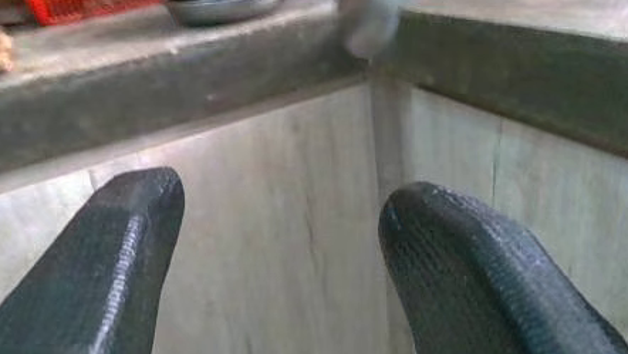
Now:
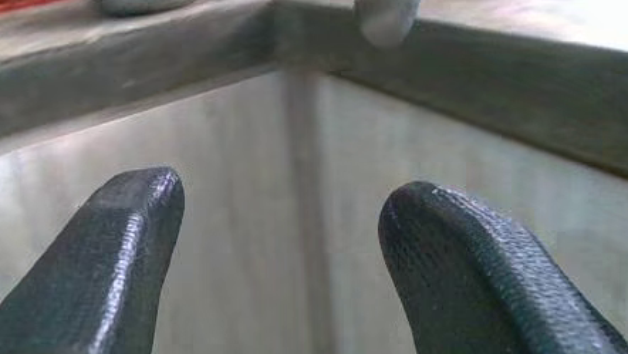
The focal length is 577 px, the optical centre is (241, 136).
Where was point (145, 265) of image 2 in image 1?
on the gripper
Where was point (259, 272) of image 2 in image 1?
[339, 297]
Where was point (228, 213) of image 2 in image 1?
[308, 235]
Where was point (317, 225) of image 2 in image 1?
hidden
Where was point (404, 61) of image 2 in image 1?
[522, 76]
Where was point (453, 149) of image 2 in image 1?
[578, 176]
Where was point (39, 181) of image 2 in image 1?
hidden
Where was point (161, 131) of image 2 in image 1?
[241, 147]
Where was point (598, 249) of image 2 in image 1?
out of view
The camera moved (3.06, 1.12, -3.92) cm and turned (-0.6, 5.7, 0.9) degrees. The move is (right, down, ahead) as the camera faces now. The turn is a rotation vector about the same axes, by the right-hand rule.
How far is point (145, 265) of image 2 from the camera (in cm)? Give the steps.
Same point in image 1: it moves with the camera, so can't triangulate
Depth by eye ~ 7.4 cm
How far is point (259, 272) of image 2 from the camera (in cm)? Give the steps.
Same point in image 1: (339, 297)
Lens distortion: small
With the camera's turn undone = (339, 297) rotated by (0.6, -5.7, -0.9) degrees = (283, 288)
Parallax in x = 283 - 259 = 24 px
Pixels from centre = 283 - 241 = 42 px
Depth = (focal length * move right - pixels from centre * move ahead) / parallax = (577 * 3.06 - 42 * (-3.92)) / 24 = (1765.62 - (-164.64)) / 24 = 1930.26 / 24 = 80.4 cm
